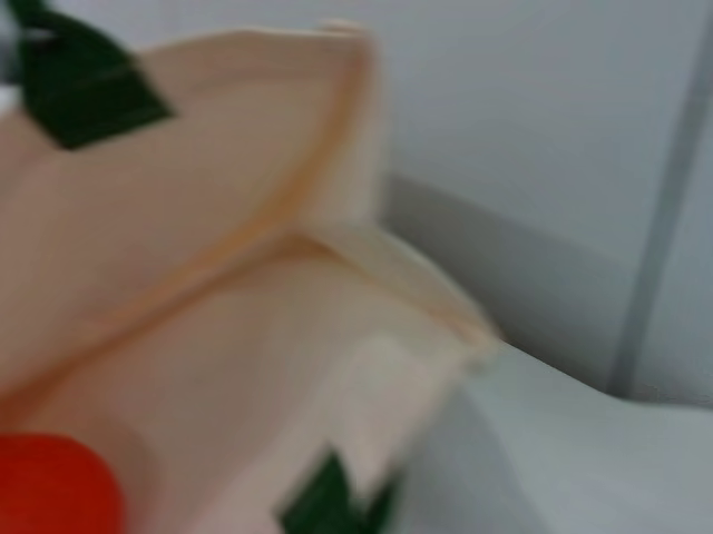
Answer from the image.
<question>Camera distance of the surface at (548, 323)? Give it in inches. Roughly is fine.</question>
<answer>The surface at (548, 323) sits 15 inches from the camera.</answer>
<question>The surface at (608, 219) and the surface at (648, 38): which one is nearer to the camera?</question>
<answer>Between the surface at (648, 38) and the surface at (608, 219), the nearer to the camera turns out to be the surface at (648, 38).</answer>
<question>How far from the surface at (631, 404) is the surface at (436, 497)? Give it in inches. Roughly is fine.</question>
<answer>Between the surface at (436, 497) and the surface at (631, 404), the distance is 4 inches.</answer>
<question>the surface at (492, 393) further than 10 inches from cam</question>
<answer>yes</answer>
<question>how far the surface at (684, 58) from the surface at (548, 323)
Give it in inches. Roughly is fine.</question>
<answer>As the crow flies, the surface at (684, 58) to the surface at (548, 323) is 7 inches.</answer>
